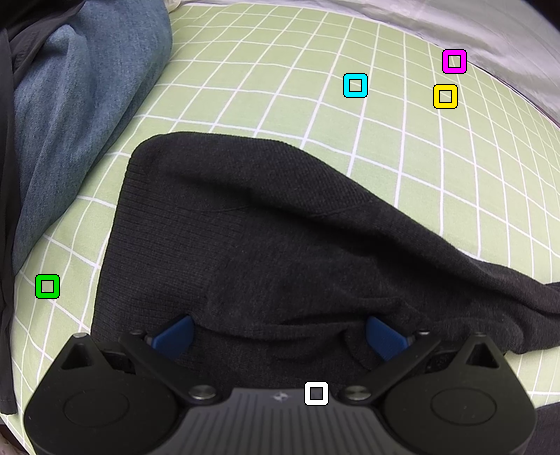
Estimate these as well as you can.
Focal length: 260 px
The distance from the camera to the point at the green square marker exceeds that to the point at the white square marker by 13.4 cm.
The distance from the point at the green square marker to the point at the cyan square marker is 36.0 cm.
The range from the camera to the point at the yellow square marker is 21.4 cm.
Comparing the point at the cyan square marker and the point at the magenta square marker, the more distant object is the point at the magenta square marker.
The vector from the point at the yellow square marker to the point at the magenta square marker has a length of 13.4 cm.
